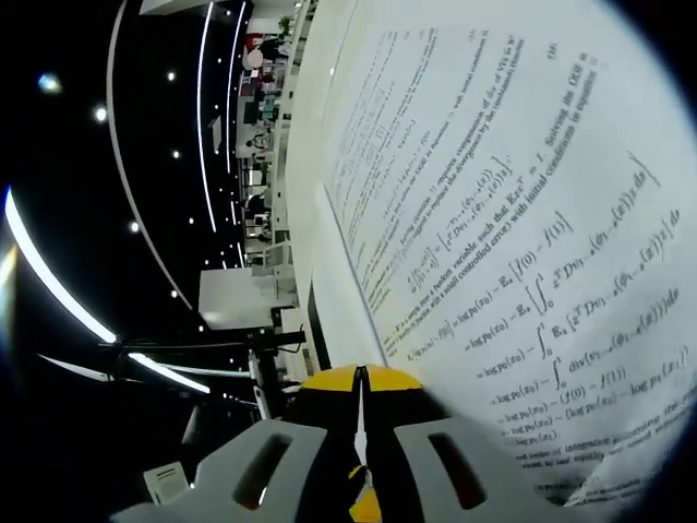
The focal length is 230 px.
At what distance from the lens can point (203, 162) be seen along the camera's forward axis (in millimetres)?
3946

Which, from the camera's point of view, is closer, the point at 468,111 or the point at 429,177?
the point at 468,111

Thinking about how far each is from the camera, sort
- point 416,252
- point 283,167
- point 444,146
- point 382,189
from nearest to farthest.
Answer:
1. point 444,146
2. point 416,252
3. point 382,189
4. point 283,167

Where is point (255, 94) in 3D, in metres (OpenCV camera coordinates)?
(-1.917, -3.400, 3.500)

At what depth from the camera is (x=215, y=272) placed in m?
4.20

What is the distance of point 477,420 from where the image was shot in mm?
62

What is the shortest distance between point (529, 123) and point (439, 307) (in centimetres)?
7.8

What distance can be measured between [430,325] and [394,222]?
0.189ft

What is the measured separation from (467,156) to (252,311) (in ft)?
14.86

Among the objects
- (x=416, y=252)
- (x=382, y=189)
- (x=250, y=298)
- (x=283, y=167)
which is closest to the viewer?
(x=416, y=252)

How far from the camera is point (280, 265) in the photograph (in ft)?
10.85

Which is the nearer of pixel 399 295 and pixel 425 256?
pixel 425 256

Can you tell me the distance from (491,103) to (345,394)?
0.395 feet

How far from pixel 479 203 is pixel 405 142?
58 mm

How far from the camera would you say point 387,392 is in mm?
87

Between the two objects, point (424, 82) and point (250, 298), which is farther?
point (250, 298)

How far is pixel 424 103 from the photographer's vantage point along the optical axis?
0.08 meters

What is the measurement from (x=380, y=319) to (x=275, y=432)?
0.10 m

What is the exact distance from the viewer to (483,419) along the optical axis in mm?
60

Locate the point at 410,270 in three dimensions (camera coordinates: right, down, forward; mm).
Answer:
(30, 4, 110)

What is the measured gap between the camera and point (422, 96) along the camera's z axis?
0.08 meters

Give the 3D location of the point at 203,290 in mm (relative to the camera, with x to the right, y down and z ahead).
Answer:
(-2948, 576, 3981)

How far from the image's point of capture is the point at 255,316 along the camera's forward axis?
4167mm
